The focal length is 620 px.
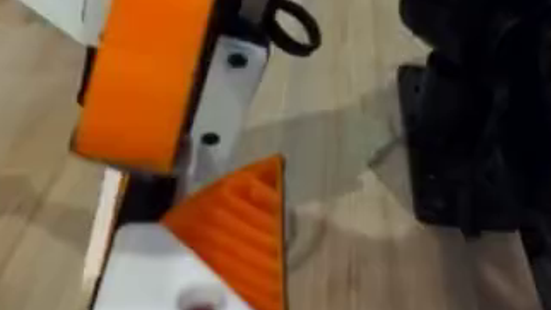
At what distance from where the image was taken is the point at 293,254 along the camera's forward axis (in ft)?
1.266

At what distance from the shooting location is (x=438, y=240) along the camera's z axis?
1.327 feet

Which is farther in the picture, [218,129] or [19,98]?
[19,98]

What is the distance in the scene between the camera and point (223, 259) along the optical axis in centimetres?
12.7

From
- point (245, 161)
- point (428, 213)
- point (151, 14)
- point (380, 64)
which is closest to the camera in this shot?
point (151, 14)

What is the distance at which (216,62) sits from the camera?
0.216m

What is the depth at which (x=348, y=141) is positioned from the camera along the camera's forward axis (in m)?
0.483

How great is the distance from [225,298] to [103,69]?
50mm

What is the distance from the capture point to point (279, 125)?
0.493 metres

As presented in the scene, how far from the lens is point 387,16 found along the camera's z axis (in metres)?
0.664

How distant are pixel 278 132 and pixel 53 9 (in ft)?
0.839

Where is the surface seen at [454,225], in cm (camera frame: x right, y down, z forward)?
(12.0, 4.7, 41.5)

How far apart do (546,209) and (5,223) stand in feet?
1.174

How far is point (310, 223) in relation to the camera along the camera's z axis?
1.337 feet

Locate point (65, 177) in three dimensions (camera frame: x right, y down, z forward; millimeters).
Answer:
(-143, 15, 427)

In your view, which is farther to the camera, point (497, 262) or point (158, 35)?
point (497, 262)

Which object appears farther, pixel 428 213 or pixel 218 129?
pixel 428 213

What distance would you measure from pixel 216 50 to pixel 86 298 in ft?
0.633

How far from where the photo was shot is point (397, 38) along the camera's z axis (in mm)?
626

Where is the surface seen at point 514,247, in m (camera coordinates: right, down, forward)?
(0.155, 0.060, 0.404)

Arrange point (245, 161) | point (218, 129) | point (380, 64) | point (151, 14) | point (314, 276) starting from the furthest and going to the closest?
point (380, 64) → point (245, 161) → point (314, 276) → point (218, 129) → point (151, 14)

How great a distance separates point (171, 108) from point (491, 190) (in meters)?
0.345

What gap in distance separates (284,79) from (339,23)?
0.438ft
